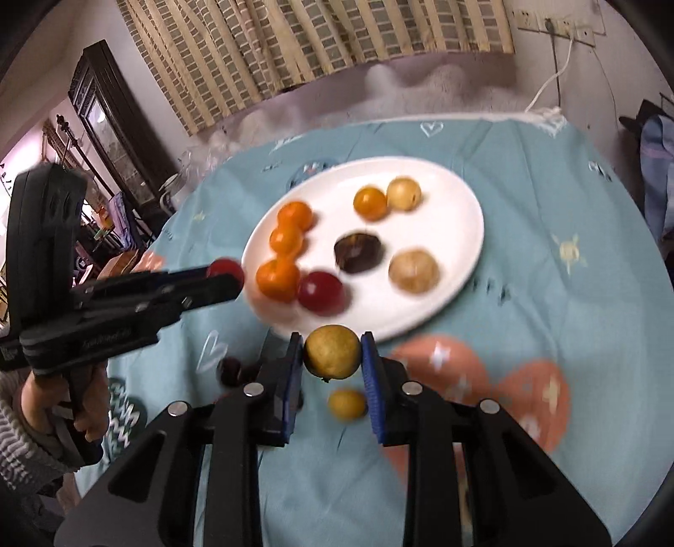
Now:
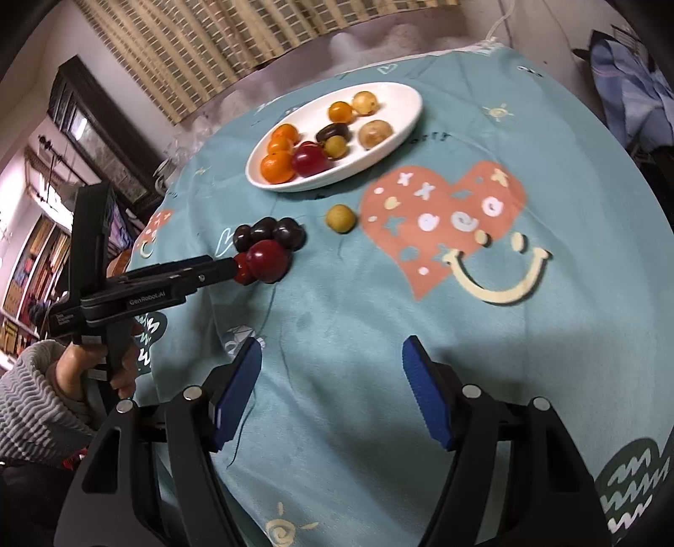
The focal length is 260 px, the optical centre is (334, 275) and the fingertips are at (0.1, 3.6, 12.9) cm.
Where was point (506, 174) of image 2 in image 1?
[560, 388]
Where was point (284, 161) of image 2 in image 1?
[287, 277]
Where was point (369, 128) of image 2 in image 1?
[408, 262]
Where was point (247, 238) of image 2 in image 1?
[233, 379]
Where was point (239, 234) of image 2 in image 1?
[224, 370]
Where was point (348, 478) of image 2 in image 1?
out of view
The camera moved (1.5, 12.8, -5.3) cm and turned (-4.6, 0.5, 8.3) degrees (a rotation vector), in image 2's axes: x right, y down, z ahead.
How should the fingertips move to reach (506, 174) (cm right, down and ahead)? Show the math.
In image 1: (560, 388)
Lens distortion: too large to triangulate
Depth by eye ≈ 17.1 cm
Right of the camera ≈ 14.5 cm
Down from the camera ≈ -8.5 cm
Offset = (right, down, depth) - fingertips = (14.5, -8.5, 17.1) - (0.1, 3.6, 12.9) = (14.4, -12.1, 4.2) cm
Would the fingertips close on that exact spot? no
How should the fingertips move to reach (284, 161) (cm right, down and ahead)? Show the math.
In image 1: (287, 277)
Lens distortion: too large to triangulate
Depth by eye ≈ 28.6 cm
Right of the camera ≈ -6.0 cm
Down from the camera ≈ -13.7 cm
Offset = (right, down, depth) - fingertips = (-6.0, -13.7, 28.6) - (0.1, 3.6, 12.9) = (-6.1, -17.3, 15.7) cm
Would the fingertips close on that exact spot? no
